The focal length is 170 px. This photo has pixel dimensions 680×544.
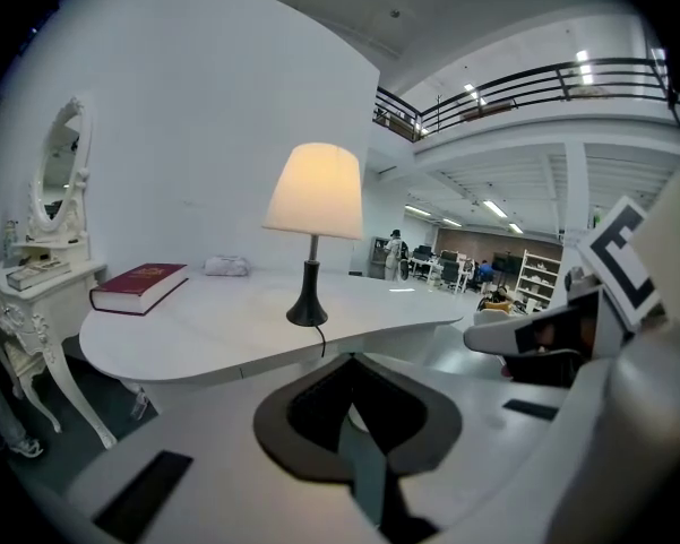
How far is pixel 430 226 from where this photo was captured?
493.8 cm

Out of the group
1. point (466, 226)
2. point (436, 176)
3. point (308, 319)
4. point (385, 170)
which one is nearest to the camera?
point (308, 319)

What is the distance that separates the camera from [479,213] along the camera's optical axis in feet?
13.139

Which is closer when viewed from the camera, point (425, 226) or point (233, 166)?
point (233, 166)

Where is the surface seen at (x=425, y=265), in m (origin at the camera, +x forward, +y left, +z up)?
(5.287, -2.845, 0.223)

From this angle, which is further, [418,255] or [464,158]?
[418,255]

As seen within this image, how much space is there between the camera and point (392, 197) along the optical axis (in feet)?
13.012

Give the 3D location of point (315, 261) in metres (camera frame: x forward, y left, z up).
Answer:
(0.371, 0.054, 0.022)

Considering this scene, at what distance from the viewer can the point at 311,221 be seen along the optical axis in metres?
0.263

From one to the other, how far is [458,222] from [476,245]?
1095mm

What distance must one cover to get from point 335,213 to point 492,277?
667.8 centimetres

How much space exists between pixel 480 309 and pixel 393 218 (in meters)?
2.850

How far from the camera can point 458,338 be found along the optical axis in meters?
1.807

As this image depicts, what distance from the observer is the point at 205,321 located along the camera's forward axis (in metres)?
0.300

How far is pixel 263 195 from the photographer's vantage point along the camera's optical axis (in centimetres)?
65.2

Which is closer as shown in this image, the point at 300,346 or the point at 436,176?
the point at 300,346

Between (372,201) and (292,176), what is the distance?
393.0cm

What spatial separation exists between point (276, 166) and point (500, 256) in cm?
661.8

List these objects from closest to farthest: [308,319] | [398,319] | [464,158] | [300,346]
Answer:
[300,346] < [308,319] < [398,319] < [464,158]

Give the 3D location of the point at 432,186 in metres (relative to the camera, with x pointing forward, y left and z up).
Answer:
(3.570, -2.240, 2.092)

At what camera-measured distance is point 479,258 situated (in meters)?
4.624

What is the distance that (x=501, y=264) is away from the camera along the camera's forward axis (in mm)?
4312

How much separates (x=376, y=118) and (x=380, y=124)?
211 mm
